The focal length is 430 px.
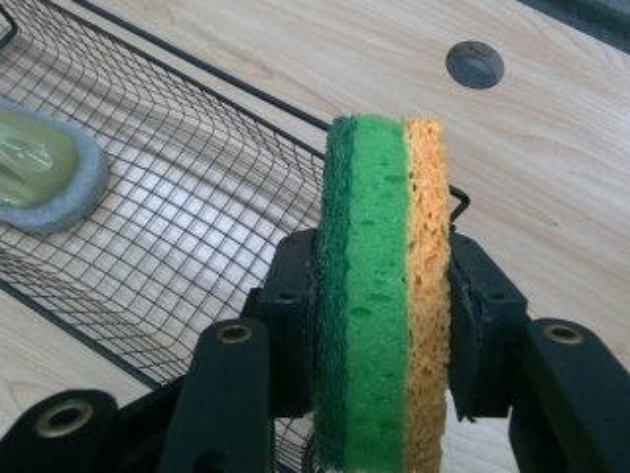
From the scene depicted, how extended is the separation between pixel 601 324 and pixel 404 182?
0.274 m

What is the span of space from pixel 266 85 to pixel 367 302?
0.980 feet

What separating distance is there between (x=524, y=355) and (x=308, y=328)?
37 millimetres

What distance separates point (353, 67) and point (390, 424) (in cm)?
32.2

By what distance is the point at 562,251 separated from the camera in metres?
0.299

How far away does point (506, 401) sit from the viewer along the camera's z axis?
7.5cm

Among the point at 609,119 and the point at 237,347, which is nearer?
the point at 237,347

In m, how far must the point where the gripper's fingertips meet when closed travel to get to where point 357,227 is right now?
0.030

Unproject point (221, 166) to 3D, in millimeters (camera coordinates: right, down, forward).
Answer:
(-69, -52, 322)

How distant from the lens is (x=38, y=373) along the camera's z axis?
10.84 inches

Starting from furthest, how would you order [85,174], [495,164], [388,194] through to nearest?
[495,164] → [85,174] → [388,194]

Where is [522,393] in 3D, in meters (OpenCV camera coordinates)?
(0.035, 0.027, 0.070)

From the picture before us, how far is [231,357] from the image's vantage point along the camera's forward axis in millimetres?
65

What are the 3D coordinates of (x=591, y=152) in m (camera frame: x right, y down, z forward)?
(0.218, -0.066, 0.324)

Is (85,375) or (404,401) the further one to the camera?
(85,375)

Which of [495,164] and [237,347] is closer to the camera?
[237,347]

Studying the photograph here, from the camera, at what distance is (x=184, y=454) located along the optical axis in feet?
0.159

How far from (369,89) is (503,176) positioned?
125mm

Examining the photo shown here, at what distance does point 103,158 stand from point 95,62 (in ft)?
0.327

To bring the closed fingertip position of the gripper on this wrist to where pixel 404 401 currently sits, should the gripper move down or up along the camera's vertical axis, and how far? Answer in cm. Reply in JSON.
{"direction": "down", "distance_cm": 2.4}

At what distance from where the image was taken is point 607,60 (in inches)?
13.86

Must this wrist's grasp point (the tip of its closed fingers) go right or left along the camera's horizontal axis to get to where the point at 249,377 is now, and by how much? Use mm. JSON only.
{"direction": "left", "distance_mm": 24}

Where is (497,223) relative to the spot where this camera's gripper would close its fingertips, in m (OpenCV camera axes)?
(0.118, -0.016, 0.194)

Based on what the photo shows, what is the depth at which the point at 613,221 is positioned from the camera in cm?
30.6

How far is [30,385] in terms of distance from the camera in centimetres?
27.3

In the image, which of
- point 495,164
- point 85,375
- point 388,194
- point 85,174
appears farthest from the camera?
point 495,164

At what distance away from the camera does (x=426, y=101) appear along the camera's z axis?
339mm
